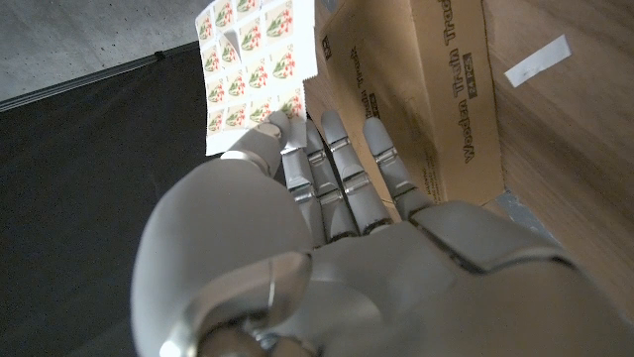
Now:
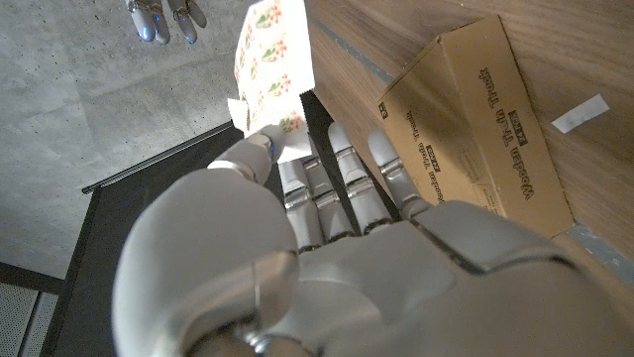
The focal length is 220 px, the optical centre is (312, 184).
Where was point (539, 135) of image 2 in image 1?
[489, 87]
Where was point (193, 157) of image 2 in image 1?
[101, 95]
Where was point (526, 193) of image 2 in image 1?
[467, 155]
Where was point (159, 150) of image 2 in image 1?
[50, 82]
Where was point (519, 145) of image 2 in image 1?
[468, 97]
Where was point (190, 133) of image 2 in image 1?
[97, 64]
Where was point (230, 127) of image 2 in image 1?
[152, 62]
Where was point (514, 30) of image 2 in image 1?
out of view
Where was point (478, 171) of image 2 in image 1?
[422, 125]
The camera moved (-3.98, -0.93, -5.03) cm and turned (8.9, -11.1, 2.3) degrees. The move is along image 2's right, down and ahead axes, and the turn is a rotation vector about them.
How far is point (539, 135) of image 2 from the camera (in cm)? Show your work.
In image 1: (489, 87)
Lens distortion: small, but non-square pixels can throw off triangulation
Depth by eye ≈ 20.7 cm
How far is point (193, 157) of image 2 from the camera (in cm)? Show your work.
In image 1: (101, 95)
Lens distortion: small, but non-square pixels can throw off triangulation
Depth by eye ≈ 81.1 cm
